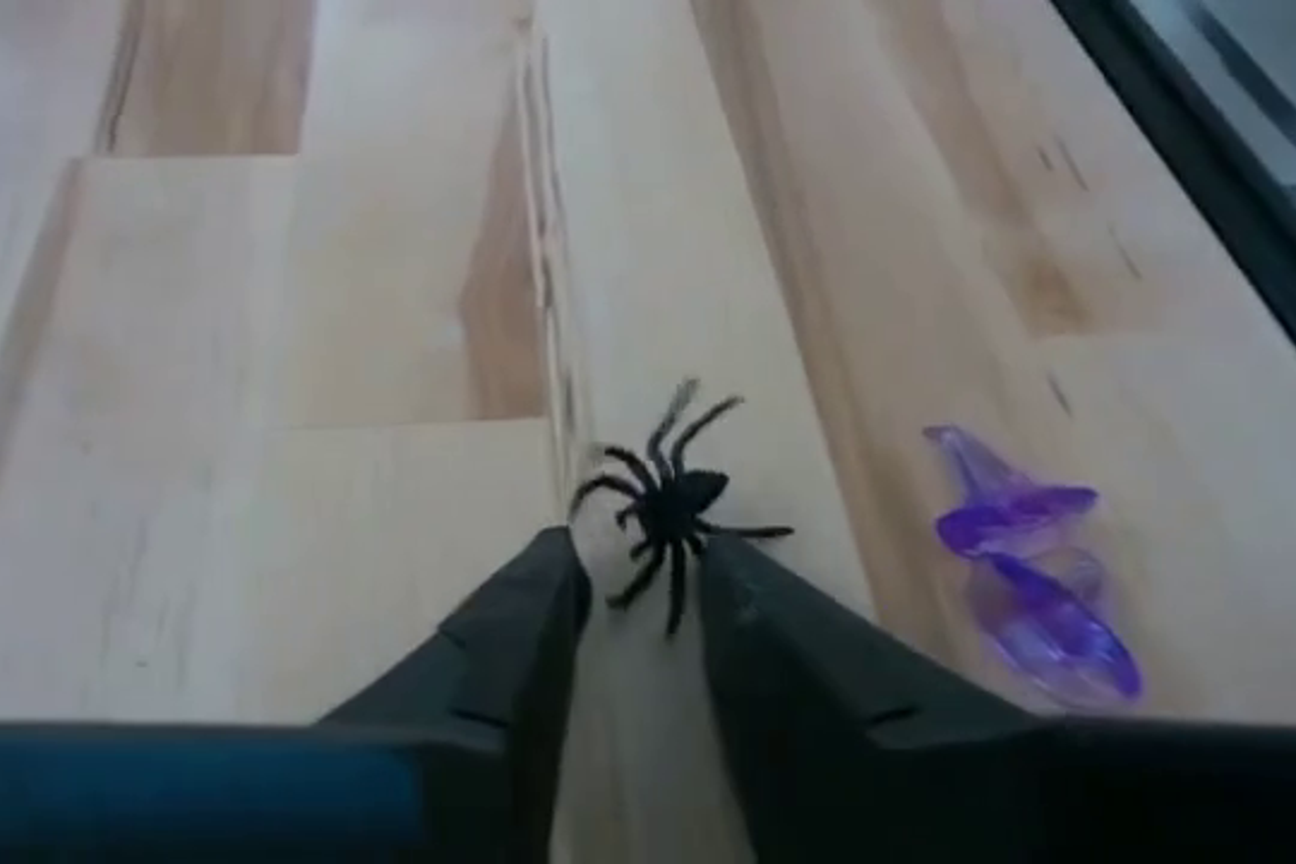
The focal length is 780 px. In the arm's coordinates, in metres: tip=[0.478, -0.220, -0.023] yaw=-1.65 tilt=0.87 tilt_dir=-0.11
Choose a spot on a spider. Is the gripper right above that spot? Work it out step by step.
Spider: at (668, 502)
Where the gripper would land: (640, 582)
Offset right in the picture: about 0.005 m
Offset up in the picture: about 0.011 m
Picture right, in the arm's axes = (cos(yaw), sin(yaw)) = (cos(-1.65), sin(-1.65)) = (-0.079, -0.997)
Picture up, in the arm's axes = (-sin(yaw), cos(yaw)) = (0.997, -0.079)
Move = offset right * picture right + offset up * picture up = 0.005 * (-0.079, -0.997) + 0.011 * (0.997, -0.079) = (0.011, -0.006) m
Goal = tip + move = (0.478, -0.220) + (0.011, -0.006) = (0.489, -0.226) m
Length of the move = sqrt(0.011^2 + (-0.006)^2) = 0.013 m
Lined up (within 0.02 m)? 0.013 < 0.02, so yes
